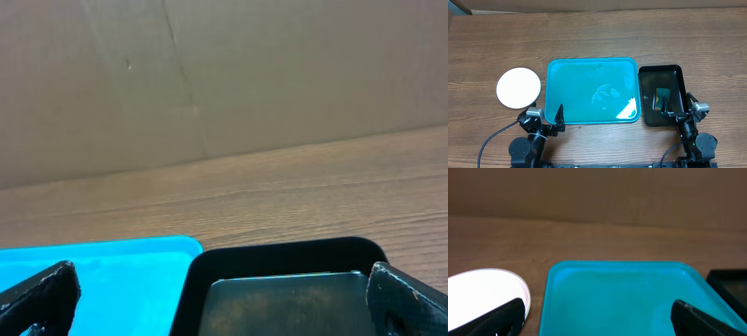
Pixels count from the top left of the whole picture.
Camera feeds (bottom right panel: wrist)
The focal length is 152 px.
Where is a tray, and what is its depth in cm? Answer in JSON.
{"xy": [621, 294], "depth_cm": 35.3}
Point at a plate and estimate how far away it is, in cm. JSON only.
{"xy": [480, 289], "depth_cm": 30.3}
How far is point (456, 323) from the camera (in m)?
0.252
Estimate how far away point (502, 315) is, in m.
0.074
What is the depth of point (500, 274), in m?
0.322
